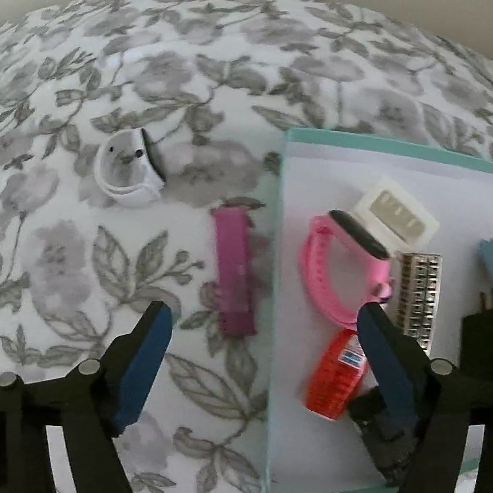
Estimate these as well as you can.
Which way should the wrist shift in the image, right or left, to go from hovering above the red ribbed tube to hovering above the magenta strip?
left
If this photo were printed as a transparency, would the red ribbed tube appear on the left or right when viewed face-up?
right
